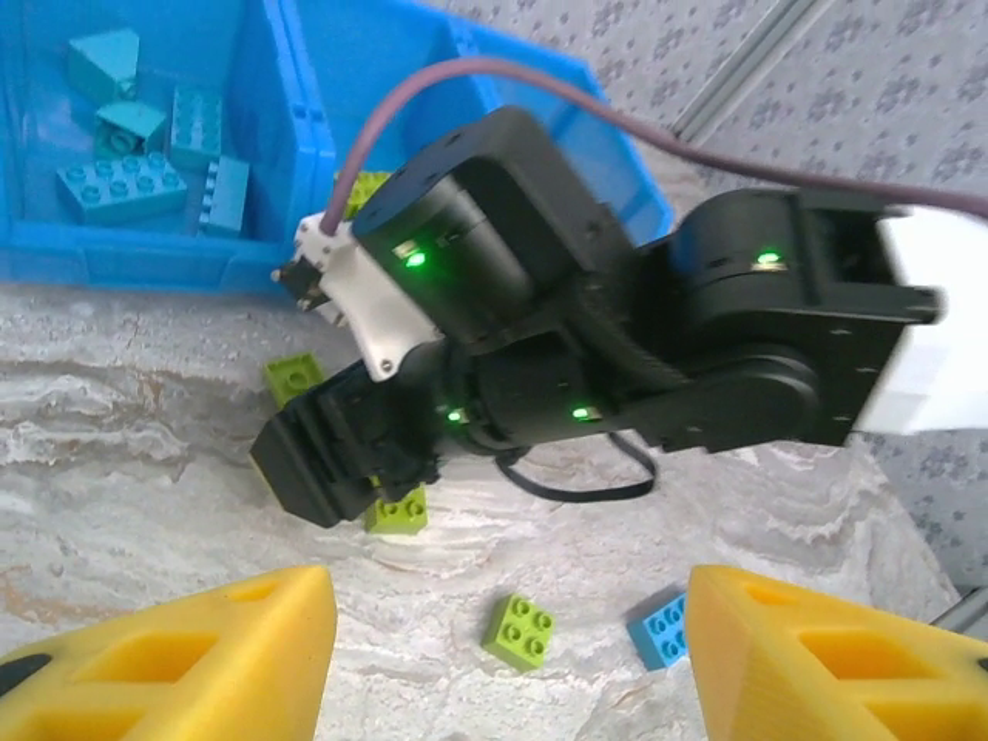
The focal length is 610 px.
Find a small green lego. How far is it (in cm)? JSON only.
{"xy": [519, 632], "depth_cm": 34.6}
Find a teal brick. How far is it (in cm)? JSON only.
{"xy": [224, 199], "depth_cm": 38.8}
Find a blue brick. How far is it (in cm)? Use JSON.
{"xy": [108, 192], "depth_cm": 36.1}
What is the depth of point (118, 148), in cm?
38.9
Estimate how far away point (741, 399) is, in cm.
18.0
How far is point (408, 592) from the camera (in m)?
0.349
